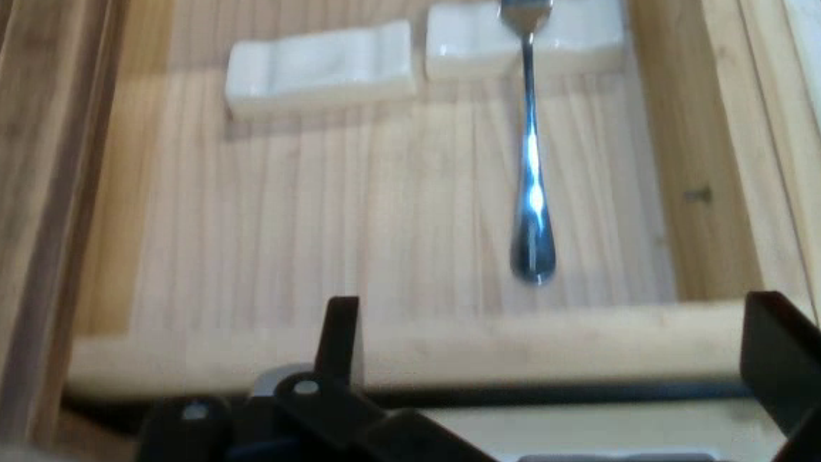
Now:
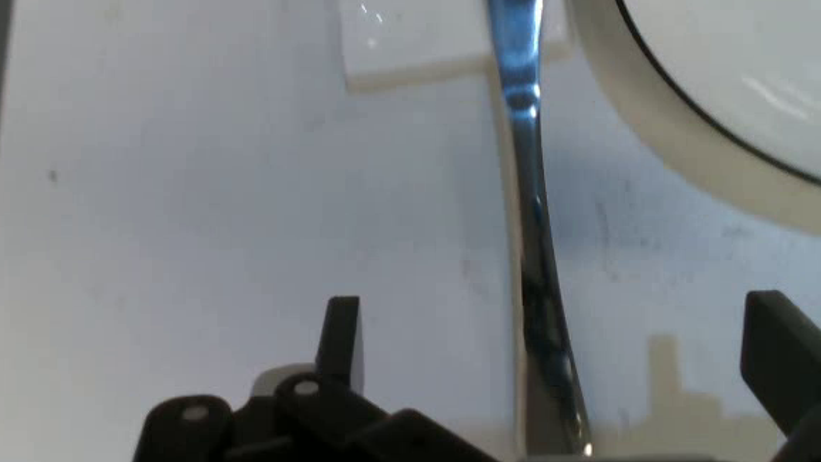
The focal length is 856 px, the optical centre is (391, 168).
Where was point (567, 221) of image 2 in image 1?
out of view
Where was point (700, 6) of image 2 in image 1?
out of view
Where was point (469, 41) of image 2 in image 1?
out of view
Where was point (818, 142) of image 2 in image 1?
out of view
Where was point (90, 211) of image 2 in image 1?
out of view
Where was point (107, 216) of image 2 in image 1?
out of view
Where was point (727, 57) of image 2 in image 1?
out of view
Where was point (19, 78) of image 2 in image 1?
out of view
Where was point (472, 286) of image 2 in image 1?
out of view
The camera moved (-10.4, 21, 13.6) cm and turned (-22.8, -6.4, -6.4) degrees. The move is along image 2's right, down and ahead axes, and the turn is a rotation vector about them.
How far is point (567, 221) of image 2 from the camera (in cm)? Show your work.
Same point in image 1: out of view, so can't triangulate
Depth by eye ≈ 27.2 cm
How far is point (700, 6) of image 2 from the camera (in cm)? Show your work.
Same point in image 1: out of view, so can't triangulate
Depth by eye ≈ 26.0 cm
